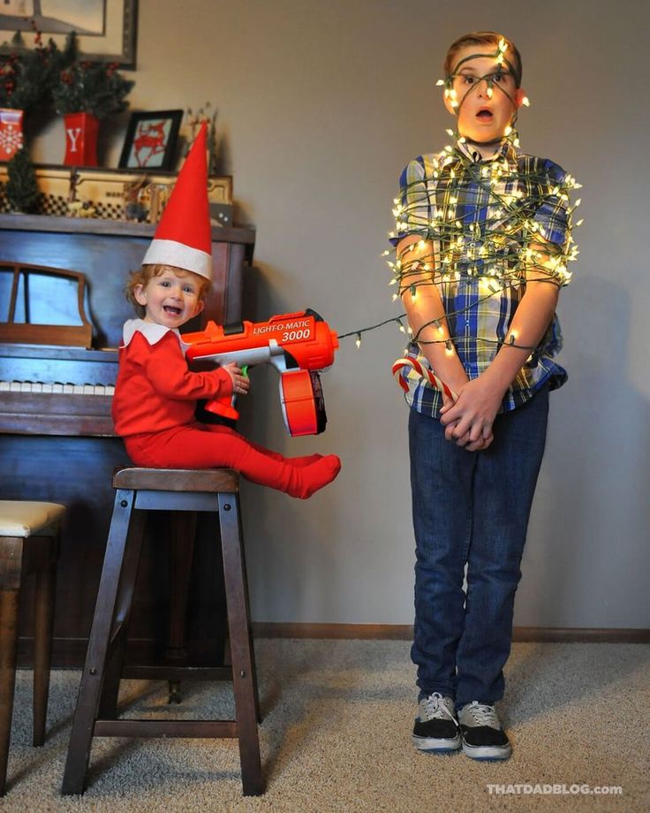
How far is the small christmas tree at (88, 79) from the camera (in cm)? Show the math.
Edge pixels: (75, 39), (53, 107)
True size ≈ 20.2 cm
Size in the image = √((75 − 53)² + (107 − 39)²) = 71 px
Focal length ≈ 880 px
Depth = focal length × true size ÷ size in the image = 880 × 20.2 ÷ 71 = 250.4 cm
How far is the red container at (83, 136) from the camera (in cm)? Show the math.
Edge pixels: (81, 112), (81, 167)
True size ≈ 15.4 cm
Size in the image = 167 − 112 = 55 px
Depth = focal length × true size ÷ size in the image = 880 × 15.4 ÷ 55 = 246.4 cm
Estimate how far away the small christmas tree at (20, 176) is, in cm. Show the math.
Edge pixels: (22, 147), (36, 213)
True size ≈ 17.7 cm
Size in the image = √((36 − 22)² + (213 − 147)²) = 67 px
Depth = focal length × true size ÷ size in the image = 880 × 17.7 ÷ 67 = 232.5 cm
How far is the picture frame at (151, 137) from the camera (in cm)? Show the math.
Edge pixels: (119, 167), (182, 111)
True size ≈ 24.3 cm
Size in the image = √((182 − 119)² + (167 − 111)²) = 84 px
Depth = focal length × true size ÷ size in the image = 880 × 24.3 ÷ 84 = 254.6 cm
